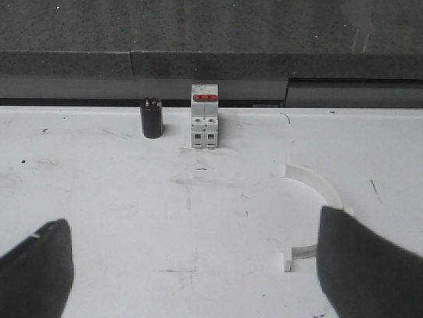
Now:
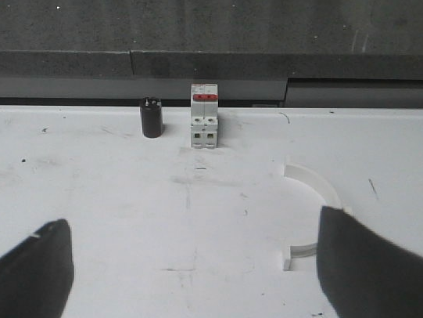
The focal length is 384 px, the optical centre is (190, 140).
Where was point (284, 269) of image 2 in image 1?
[286, 270]
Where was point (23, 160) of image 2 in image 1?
[23, 161]
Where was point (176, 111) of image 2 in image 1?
[176, 111]
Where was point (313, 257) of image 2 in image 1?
[314, 258]
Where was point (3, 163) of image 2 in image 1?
[3, 164]
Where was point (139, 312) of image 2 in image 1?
[139, 313]
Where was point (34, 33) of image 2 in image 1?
[33, 33]
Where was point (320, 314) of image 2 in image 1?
[321, 315]
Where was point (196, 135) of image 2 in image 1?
[197, 136]
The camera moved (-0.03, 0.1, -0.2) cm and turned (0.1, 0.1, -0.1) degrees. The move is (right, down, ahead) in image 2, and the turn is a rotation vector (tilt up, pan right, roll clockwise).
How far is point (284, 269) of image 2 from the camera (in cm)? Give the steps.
Same point in image 1: (286, 270)
Lens distortion: small
With the camera's turn undone = (286, 270) rotated by (-0.1, -0.1, 0.1) degrees = (285, 271)
Disparity in y = 271 - 269 = 2 px, too small to triangulate
Estimated depth ≈ 38.5 cm
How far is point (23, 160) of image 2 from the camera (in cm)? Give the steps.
Same point in image 1: (23, 161)
Lens distortion: small
With the camera's turn undone = (23, 161) rotated by (-0.1, -0.1, 0.1) degrees = (22, 161)
Disparity in x = 22 - 23 = -1 px, too small to triangulate
Estimated depth ≈ 51.0 cm
